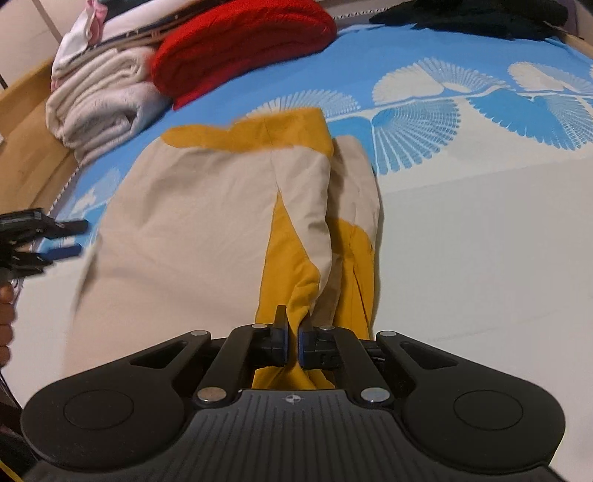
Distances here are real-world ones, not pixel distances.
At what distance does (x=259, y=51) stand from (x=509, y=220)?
76.0 centimetres

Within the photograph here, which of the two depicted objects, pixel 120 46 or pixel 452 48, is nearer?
pixel 452 48

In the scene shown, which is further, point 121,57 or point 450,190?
point 121,57

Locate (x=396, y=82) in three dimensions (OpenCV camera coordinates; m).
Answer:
(0.200, -0.326, 0.450)

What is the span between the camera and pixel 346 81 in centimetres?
51.2

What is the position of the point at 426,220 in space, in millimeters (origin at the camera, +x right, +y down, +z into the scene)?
(136, -28, 263)

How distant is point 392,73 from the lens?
18.68 inches

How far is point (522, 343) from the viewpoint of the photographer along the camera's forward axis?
0.164 m

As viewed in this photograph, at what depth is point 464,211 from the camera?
0.252 metres

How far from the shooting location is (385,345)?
84 millimetres

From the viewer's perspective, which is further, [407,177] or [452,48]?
[452,48]

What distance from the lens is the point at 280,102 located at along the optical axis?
54.0cm

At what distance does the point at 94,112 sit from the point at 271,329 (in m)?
1.051

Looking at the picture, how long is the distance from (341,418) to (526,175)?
0.360 metres

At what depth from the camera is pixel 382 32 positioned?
0.671 metres

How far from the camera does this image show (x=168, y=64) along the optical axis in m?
0.631

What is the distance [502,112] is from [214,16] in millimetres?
765

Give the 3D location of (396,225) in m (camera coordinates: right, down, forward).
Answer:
(0.106, -0.023, 0.273)

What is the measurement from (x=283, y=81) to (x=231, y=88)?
21.3cm

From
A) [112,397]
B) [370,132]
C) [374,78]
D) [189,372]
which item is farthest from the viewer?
[374,78]

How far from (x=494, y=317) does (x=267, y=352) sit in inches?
8.01

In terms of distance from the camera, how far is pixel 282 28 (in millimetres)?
583

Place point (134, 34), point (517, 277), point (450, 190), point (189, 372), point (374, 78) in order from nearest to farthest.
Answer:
point (189, 372) < point (517, 277) < point (450, 190) < point (374, 78) < point (134, 34)
